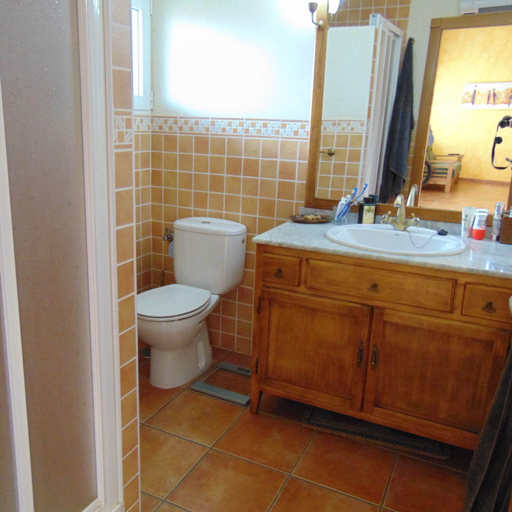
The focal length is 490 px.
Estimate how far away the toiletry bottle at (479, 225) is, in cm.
210.5
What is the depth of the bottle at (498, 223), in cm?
206.7
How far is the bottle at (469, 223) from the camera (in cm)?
212.2
